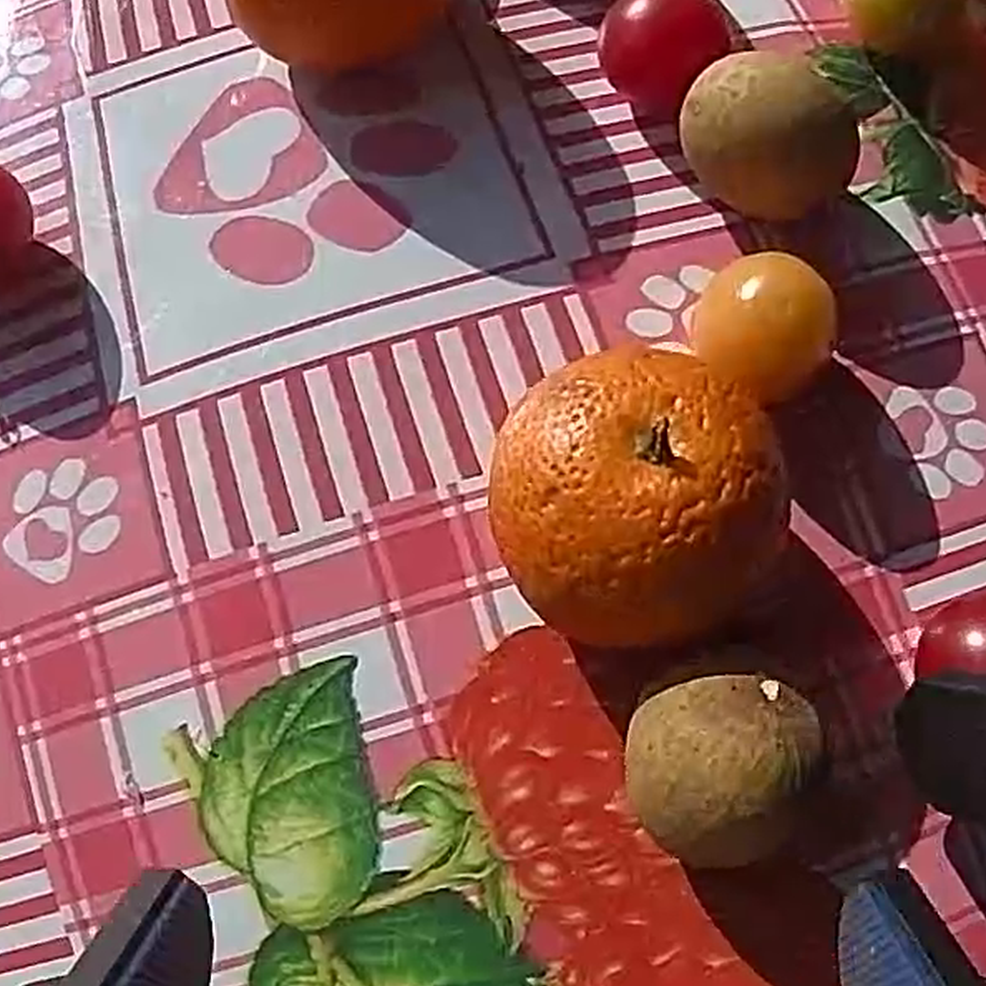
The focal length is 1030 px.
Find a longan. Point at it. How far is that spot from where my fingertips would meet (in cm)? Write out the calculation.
Where the fingertips would meet: at (521, 876), depth ≈ 13.1 cm
Longan: at (719, 767), depth ≈ 11.6 cm
Ahead = object depth − fingertip depth = 11.6 − 13.1 = -1.5 cm
Right of the fingertips ≈ 2.3 cm
Down from the fingertips ≈ -1.6 cm
Distance = √(ahead² + right² + down²) = √((-1.5)² + 2.3² + (-1.6)²) = 3.2 cm
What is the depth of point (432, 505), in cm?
14.0
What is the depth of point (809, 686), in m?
0.14
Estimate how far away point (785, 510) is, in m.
0.12
